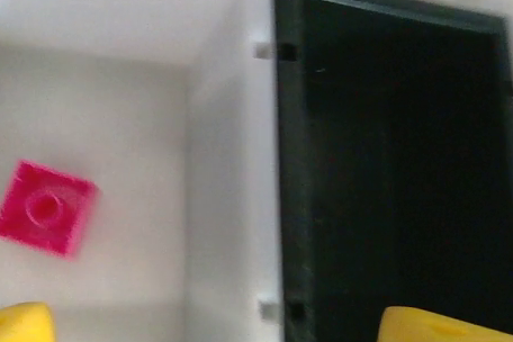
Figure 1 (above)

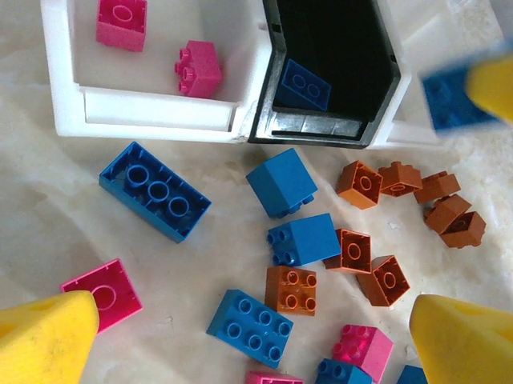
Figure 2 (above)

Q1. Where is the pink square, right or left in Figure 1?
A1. Left.

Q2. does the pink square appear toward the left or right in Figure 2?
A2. Right.

